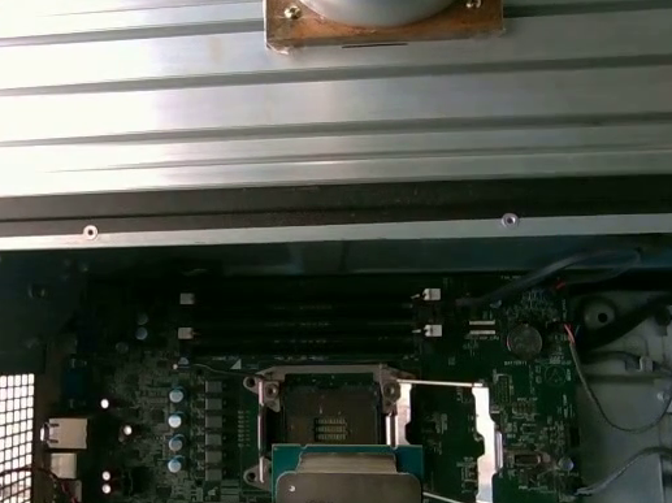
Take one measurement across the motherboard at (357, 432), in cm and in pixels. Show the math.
True span: about 27.8 cm
Edges: (89, 432), (576, 432)
Apparent span = 576 - 89 = 487 px
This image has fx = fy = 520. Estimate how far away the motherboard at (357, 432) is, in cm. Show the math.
Depth = focal length * true span / apparent span = 520 * 27.8 / 487 = 29.7 cm
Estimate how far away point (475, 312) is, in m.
0.31
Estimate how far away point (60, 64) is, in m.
0.36
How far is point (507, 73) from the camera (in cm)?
33.6
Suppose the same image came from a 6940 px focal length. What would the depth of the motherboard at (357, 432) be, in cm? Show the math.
Depth = focal length * true span / apparent span = 6940 * 27.8 / 487 = 396.2 cm
